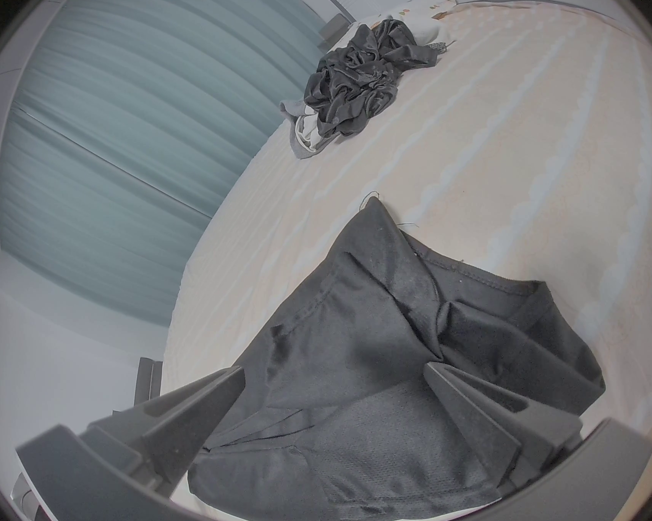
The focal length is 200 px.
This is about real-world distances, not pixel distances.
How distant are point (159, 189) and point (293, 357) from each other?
5.642 feet

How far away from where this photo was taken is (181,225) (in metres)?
1.429

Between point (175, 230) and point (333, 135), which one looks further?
point (175, 230)

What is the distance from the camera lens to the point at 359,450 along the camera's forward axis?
9.7 centimetres

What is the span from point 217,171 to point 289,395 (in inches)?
62.90

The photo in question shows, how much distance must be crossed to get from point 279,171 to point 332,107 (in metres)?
0.270

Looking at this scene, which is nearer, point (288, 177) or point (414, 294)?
point (414, 294)

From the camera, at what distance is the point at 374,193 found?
0.217 meters

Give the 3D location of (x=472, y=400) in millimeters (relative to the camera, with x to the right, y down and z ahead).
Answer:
(53, 50, 51)

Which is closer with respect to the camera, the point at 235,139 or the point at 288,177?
the point at 288,177

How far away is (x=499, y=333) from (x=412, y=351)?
0.177 ft

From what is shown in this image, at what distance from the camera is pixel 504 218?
112 millimetres

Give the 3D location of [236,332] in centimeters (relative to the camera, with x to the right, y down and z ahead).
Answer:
(-15.3, 12.2, 30.6)

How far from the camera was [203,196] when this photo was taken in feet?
4.508

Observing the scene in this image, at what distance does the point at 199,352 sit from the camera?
0.408 meters

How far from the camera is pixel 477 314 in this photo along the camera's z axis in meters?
0.095

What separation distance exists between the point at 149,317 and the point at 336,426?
8.989 feet

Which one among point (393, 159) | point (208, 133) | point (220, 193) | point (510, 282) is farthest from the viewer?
point (220, 193)

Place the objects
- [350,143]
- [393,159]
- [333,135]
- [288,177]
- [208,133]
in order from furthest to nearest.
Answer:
[208,133]
[288,177]
[333,135]
[350,143]
[393,159]

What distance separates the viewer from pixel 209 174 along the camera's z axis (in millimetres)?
1298

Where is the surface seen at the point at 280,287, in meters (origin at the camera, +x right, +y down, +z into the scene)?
(-0.062, 0.037, 0.264)

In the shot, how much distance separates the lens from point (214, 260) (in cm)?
62.3

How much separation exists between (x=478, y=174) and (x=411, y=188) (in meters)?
0.064
